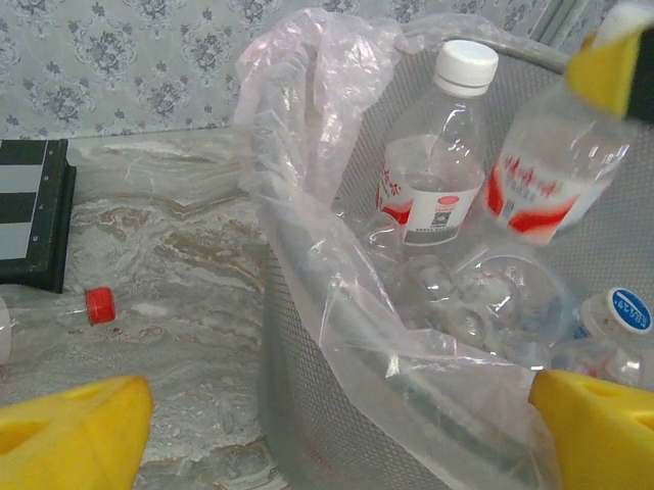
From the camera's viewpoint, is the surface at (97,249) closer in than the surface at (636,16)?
no
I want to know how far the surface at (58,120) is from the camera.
The surface at (58,120) sits about 19.6 inches away.
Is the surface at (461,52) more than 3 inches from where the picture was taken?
yes
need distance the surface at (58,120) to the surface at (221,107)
It comes to 8.1 inches.
